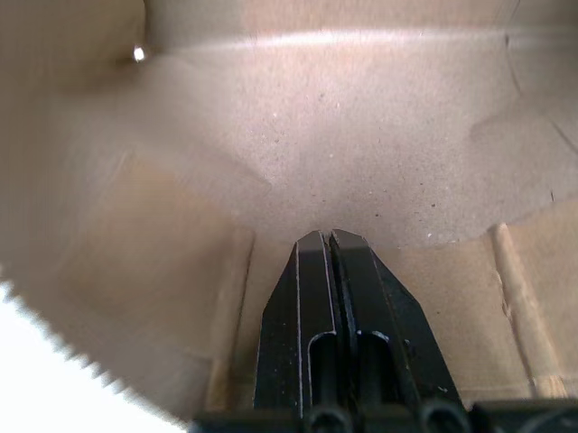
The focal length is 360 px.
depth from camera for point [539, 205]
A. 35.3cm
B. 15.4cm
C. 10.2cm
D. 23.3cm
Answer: C.
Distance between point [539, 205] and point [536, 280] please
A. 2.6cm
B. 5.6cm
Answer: A.
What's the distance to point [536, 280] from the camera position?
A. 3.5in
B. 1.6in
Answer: A.
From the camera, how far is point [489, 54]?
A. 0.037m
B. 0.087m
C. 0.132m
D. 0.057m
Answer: C.
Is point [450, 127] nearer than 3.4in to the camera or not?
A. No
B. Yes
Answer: A.
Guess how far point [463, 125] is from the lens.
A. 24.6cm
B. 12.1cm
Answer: B.
